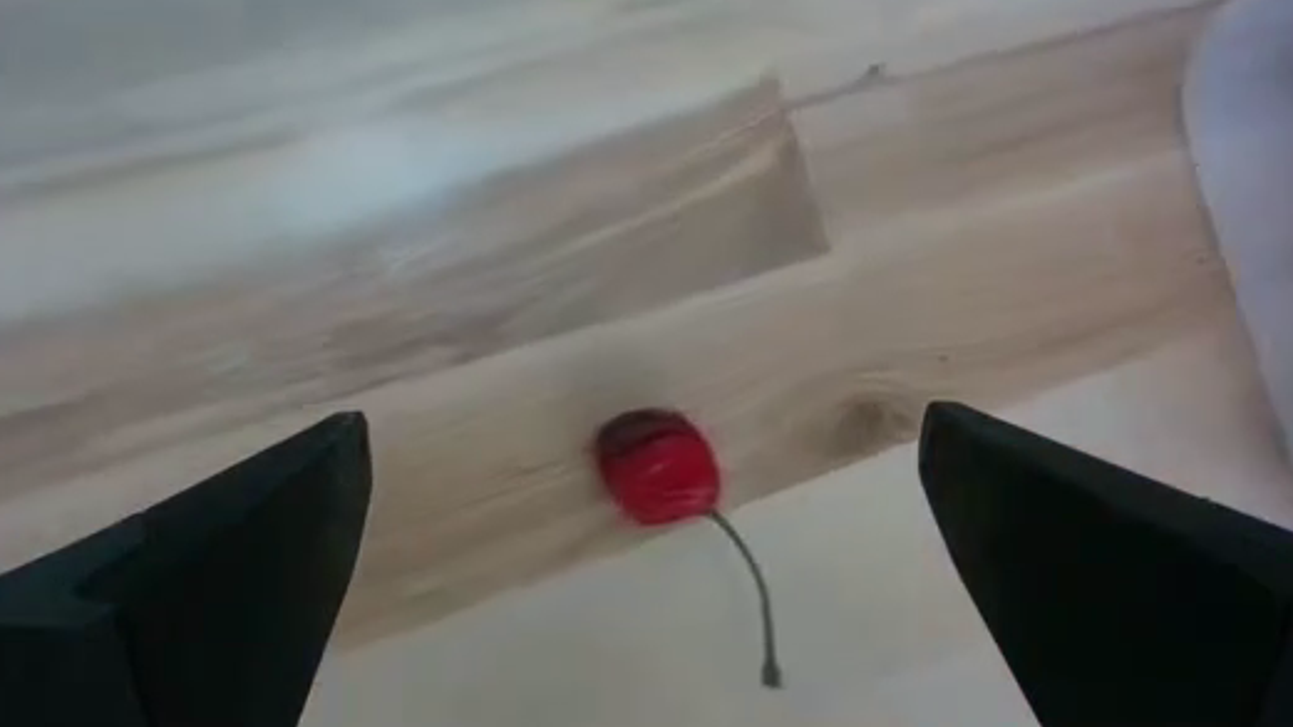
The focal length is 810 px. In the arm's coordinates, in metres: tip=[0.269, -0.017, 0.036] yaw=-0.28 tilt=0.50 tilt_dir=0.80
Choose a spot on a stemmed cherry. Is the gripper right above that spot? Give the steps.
Stemmed cherry: pixel (656, 465)
Going straight down, the gripper lands at: (561, 423)
Error right in the image ~ 0.015 m
Error up in the image ~ -0.007 m
Image right, in the arm's axes = (cos(yaw), sin(yaw)) = (cos(-0.28), sin(-0.28)) = (0.961, -0.276)
Image up, in the arm's axes = (-sin(yaw), cos(yaw)) = (0.276, 0.961)
Move = error right * image right + error up * image up = 0.015 * (0.961, -0.276) + (-0.007) * (0.276, 0.961) = (0.012, -0.011) m
Target = tip + move = (0.269, -0.017) + (0.012, -0.011) = (0.281, -0.028) m
Distance to move = sqrt(0.012**2 + (-0.011)**2) = 0.016 m
Lined up (within 0.02 m)? 0.016 < 0.02, so yes
